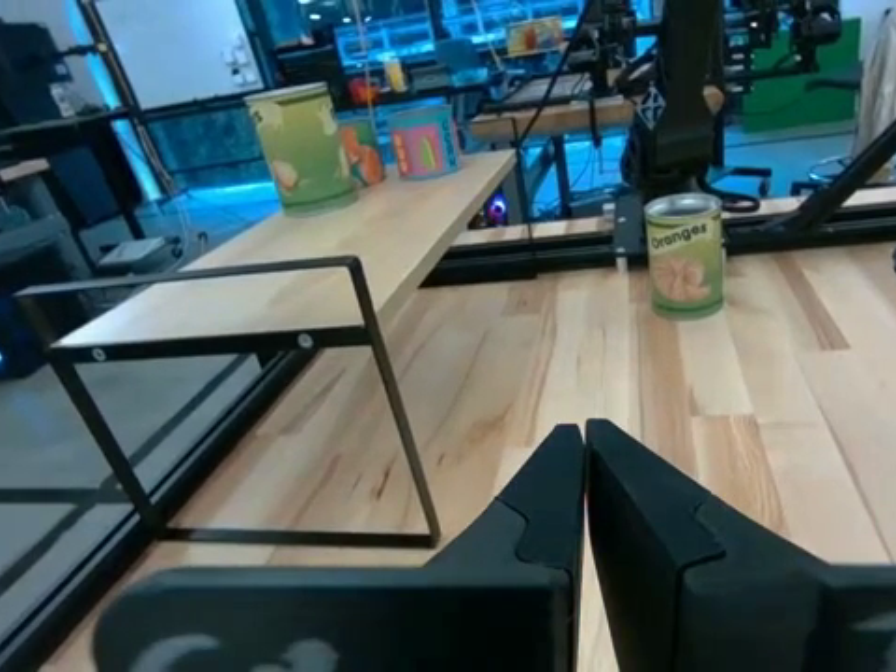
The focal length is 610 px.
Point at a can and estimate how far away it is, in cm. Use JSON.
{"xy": [686, 236], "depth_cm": 52.3}
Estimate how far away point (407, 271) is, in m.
0.349
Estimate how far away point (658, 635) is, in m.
0.065
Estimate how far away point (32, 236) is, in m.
2.827
